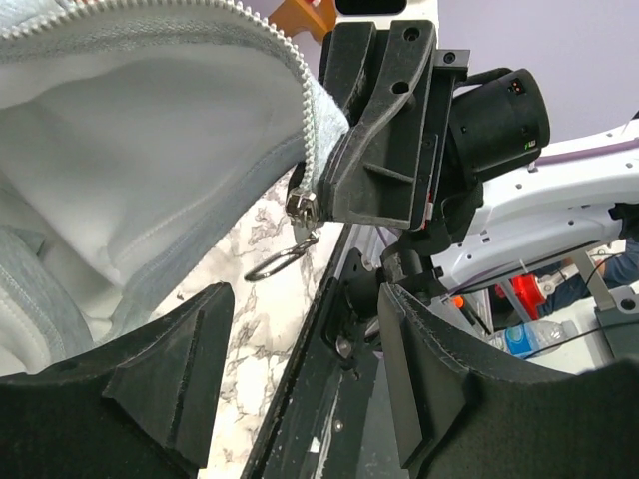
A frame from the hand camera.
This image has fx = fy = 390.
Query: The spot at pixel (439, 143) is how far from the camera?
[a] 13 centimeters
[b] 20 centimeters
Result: [b] 20 centimeters
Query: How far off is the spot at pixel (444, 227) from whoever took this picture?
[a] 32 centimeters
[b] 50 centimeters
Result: [a] 32 centimeters
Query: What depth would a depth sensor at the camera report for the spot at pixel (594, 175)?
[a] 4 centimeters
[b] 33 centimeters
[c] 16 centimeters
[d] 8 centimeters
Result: [b] 33 centimeters
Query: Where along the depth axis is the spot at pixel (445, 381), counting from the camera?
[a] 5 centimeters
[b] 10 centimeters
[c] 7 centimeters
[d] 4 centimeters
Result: [c] 7 centimeters
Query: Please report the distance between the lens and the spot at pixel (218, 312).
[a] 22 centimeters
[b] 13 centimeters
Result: [b] 13 centimeters
